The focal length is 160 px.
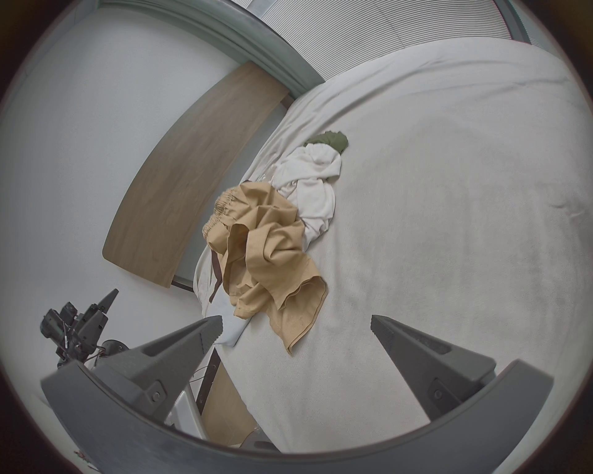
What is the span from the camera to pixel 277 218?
268 millimetres

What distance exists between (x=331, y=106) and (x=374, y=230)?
0.54 meters

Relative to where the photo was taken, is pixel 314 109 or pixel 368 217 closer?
pixel 368 217

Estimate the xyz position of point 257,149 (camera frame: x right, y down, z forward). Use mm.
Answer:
(-244, -556, 921)

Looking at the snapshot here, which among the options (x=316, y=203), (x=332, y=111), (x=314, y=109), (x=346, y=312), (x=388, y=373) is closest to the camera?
(x=388, y=373)

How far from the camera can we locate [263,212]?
284 mm

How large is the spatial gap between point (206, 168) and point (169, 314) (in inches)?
32.86

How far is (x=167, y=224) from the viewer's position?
641 mm

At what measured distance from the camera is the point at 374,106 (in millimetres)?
313

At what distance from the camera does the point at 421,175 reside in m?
0.18

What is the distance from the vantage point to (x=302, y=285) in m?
0.23

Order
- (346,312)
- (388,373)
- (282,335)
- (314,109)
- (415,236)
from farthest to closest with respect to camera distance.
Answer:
(314,109)
(282,335)
(346,312)
(415,236)
(388,373)

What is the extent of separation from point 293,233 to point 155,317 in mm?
989

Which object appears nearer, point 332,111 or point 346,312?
point 346,312

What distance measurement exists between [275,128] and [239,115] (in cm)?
28.8

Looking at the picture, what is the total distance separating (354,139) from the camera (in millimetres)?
318

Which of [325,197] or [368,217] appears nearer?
[368,217]

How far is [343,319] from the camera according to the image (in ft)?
0.61

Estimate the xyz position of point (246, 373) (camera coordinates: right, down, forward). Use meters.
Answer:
(-0.095, 0.264, 0.245)

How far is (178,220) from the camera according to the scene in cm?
67.1

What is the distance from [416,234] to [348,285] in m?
0.11

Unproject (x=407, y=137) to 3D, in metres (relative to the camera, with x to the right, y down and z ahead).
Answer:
(0.198, -0.178, 0.219)

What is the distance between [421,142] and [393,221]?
0.15 metres
